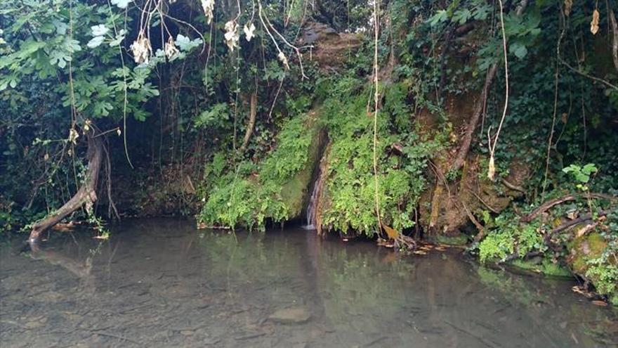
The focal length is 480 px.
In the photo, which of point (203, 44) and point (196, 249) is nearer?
point (196, 249)

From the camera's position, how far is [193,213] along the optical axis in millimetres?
8898

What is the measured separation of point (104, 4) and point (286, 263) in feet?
15.8

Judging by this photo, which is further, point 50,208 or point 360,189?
point 50,208

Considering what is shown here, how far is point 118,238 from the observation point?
7.21 meters

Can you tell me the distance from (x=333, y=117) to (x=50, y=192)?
503 cm

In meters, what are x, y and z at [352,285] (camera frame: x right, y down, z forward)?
(0.47, 1.20, 5.14)

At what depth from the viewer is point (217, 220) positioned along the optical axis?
780 centimetres

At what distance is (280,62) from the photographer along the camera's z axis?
880 centimetres

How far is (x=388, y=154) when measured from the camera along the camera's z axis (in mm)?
6941

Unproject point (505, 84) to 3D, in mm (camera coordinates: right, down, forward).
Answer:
(2599, -1181, 6305)

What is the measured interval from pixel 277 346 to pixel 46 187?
242 inches

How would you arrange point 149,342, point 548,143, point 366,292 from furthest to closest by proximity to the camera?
point 548,143
point 366,292
point 149,342

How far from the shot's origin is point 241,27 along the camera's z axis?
811 centimetres

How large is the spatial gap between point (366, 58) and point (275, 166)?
8.92 feet

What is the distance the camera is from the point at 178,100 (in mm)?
8805

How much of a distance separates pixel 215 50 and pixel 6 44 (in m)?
3.09

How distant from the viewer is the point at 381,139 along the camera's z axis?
6.97m

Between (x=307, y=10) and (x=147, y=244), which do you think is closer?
(x=147, y=244)

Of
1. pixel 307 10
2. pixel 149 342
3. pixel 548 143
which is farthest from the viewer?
pixel 307 10

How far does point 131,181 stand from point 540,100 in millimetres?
7162

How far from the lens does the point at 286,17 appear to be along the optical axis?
896 centimetres

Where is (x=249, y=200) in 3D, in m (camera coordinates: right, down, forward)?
(-0.94, 0.41, 7.58)
